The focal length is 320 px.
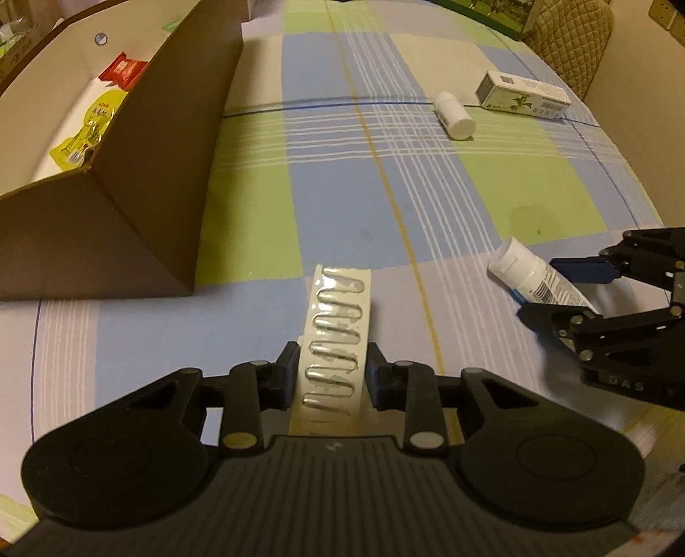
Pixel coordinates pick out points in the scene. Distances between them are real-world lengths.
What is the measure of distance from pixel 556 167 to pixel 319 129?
241 millimetres

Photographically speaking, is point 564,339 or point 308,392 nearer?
point 308,392

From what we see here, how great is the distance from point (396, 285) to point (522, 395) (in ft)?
0.41

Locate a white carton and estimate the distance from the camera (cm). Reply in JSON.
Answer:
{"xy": [522, 95], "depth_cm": 26.2}

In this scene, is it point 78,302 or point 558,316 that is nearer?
point 558,316

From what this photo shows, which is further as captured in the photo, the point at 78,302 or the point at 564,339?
the point at 78,302

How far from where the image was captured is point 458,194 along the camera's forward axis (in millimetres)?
230

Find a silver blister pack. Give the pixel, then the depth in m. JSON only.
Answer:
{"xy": [335, 337], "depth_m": 0.131}

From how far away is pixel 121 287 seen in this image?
6.32 inches

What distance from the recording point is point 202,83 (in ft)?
0.61

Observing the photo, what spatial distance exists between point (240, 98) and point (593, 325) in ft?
1.09

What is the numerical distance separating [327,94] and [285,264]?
0.19 meters

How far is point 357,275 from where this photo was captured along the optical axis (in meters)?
0.14

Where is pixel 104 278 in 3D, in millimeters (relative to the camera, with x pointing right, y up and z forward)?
(-132, -4, 148)

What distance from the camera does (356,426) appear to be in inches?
4.58

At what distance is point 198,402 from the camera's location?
0.08 metres

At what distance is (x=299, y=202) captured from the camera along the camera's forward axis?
0.22 m

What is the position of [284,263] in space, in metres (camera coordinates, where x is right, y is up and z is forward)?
(-0.032, 0.005, 0.198)

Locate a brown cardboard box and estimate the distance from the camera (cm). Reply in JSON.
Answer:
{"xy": [129, 172], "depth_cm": 10.5}

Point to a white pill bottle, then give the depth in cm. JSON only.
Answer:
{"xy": [454, 116], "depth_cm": 24.2}

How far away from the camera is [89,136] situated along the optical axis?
0.23 meters
